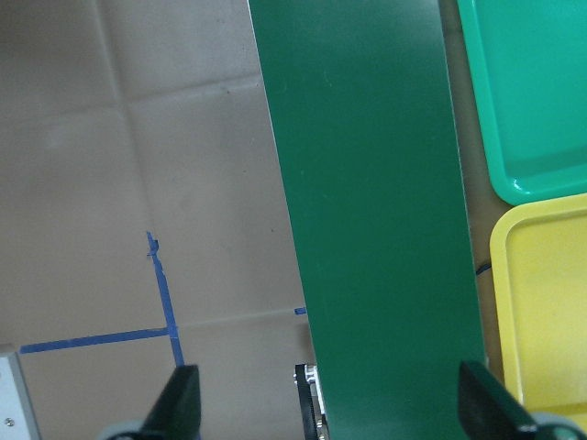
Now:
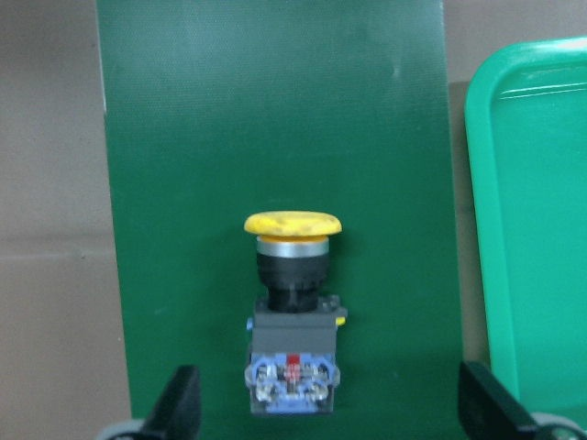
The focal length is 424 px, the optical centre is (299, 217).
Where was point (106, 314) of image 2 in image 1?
[244, 129]
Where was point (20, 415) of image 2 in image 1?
[198, 195]
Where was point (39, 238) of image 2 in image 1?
[201, 85]
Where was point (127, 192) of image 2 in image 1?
[264, 25]
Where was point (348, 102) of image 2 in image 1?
out of view
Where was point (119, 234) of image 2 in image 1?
[262, 49]
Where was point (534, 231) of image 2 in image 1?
[522, 51]
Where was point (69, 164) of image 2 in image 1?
[215, 36]
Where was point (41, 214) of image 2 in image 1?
[201, 70]
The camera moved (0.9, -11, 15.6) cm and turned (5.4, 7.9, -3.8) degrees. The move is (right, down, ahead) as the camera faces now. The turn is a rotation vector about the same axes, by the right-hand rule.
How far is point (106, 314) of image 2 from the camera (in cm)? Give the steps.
Same point in image 1: (244, 129)
Lens distortion: small
Without the rotation = (244, 129) rotated by (-5.4, -7.9, 3.8) degrees = (189, 163)
Shift in y = 163 - 314 = -151 px
Pixels from centre = 163 - 217 = -54 px
Depth = (focal length * move down - pixels from centre * move ahead) / shift = (424 * (-11) - (-54) * 15.6) / (-151) = (-4664 - (-842.4)) / (-151) = -3821.6 / (-151) = 25.3 cm
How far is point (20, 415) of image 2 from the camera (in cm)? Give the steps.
Same point in image 1: (198, 195)
Lens distortion: small
Without the rotation = (198, 195) rotated by (-5.4, -7.9, 3.8) degrees = (134, 226)
Shift in y = 226 - 415 = -189 px
Pixels from centre = 226 - 217 = 9 px
Depth = (focal length * move down - pixels from centre * move ahead) / shift = (424 * (-11) - 9 * 15.6) / (-189) = (-4664 - 140.4) / (-189) = -4804.4 / (-189) = 25.4 cm
